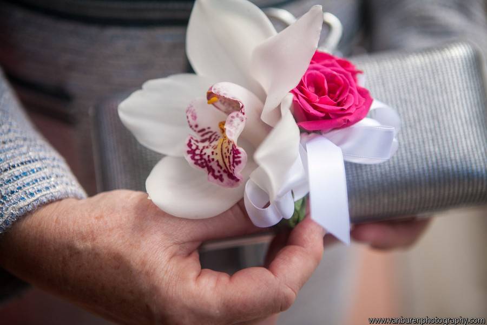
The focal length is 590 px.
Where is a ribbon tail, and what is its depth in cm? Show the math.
Pixel: (328, 187)
Edge pixels: (318, 136), (340, 240)
Apparent size = sqrt((340 - 318)^2 + (240 - 136)^2) = 106 px
Physical size: about 5.0 cm
Distance from the camera = focal length * physical size / apparent size = 590 * 5.0 / 106 = 27.8 cm
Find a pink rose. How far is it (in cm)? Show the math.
Pixel: (330, 95)
Edge pixels: (317, 130), (342, 58)
Apparent size = sqrt((342 - 317)^2 + (130 - 58)^2) = 76 px
Physical size: about 3.8 cm
Distance from the camera = focal length * physical size / apparent size = 590 * 3.8 / 76 = 29.5 cm
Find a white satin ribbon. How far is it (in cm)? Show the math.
Pixel: (327, 173)
Edge pixels: (257, 226), (398, 116)
Apparent size = sqrt((398 - 257)^2 + (226 - 116)^2) = 179 px
Physical size: about 8.8 cm
Distance from the camera = focal length * physical size / apparent size = 590 * 8.8 / 179 = 29.0 cm
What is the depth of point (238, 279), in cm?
29.2
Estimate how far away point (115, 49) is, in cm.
42.0
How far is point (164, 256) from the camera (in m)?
0.296
